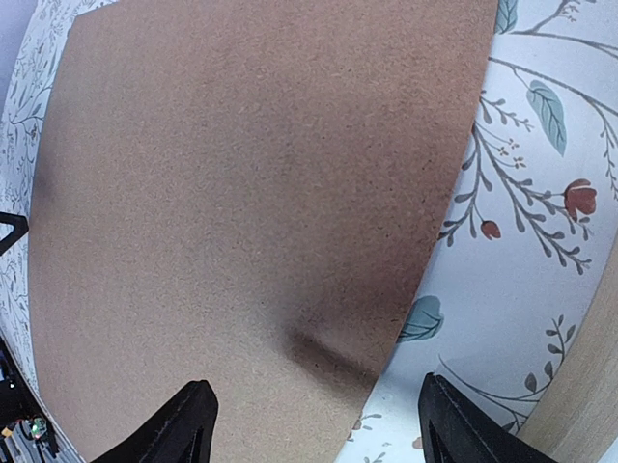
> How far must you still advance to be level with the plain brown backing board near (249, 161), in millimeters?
54 mm
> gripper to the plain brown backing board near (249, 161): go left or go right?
Left
